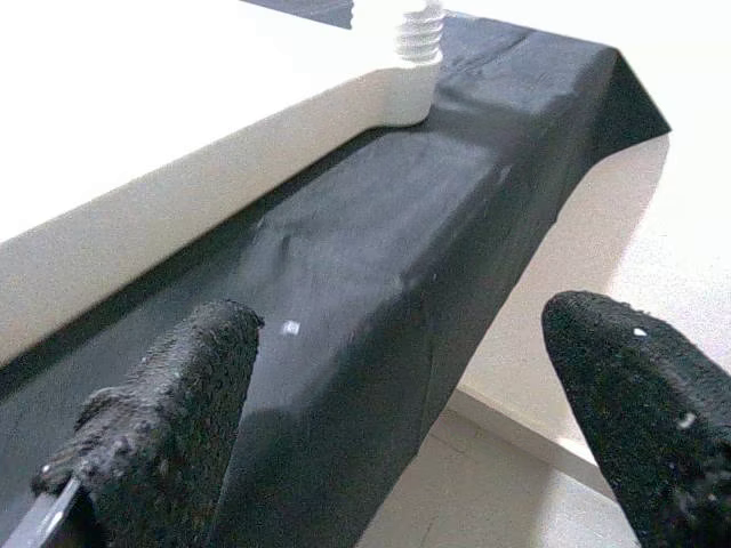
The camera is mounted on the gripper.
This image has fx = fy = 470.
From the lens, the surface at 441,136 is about 11 in away.
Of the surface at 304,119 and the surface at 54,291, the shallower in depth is the surface at 54,291.
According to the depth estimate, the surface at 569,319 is 4 in from the camera.
